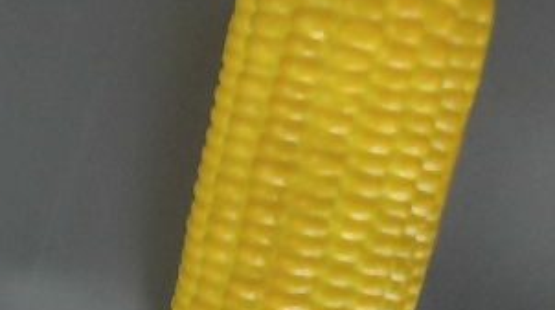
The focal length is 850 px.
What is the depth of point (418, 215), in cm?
16.0
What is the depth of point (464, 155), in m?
0.198
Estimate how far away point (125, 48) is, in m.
0.198
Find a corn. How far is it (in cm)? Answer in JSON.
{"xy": [364, 0], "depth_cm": 14.8}
